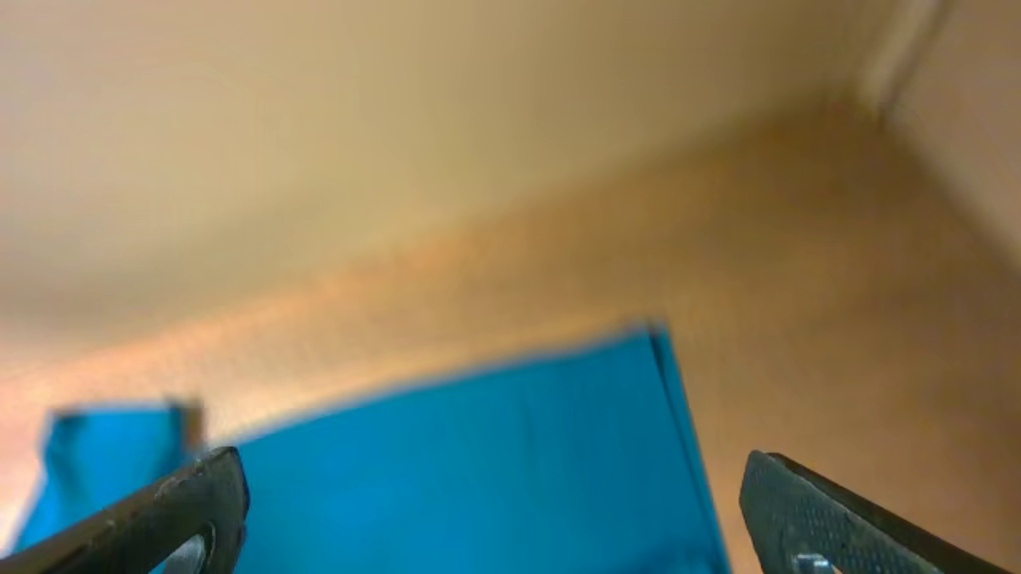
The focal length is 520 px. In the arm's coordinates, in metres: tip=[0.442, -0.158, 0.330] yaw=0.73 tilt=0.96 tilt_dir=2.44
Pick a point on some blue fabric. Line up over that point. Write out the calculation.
Blue fabric: pixel (519, 469)
Spot straight below the gripper: (589, 554)
Offset right in the image ≈ -0.053 m
Offset up in the image ≈ 0.062 m
Image right, in the arm's axes = (cos(yaw), sin(yaw)) = (cos(0.73), sin(0.73)) = (0.745, 0.667)
Image up, in the arm's axes = (-sin(yaw), cos(yaw)) = (-0.667, 0.745)
Move = offset right × image right + offset up × image up = -0.053 × (0.745, 0.667) + 0.062 × (-0.667, 0.745) = (-0.081, 0.011) m
Target = tip + move = (0.442, -0.158) + (-0.081, 0.011) = (0.361, -0.147) m
Distance to move = √((-0.081)² + 0.011²) = 0.082 m
Lined up to begin with (within 0.02 m)? 0.082 ≥ 0.02, so no
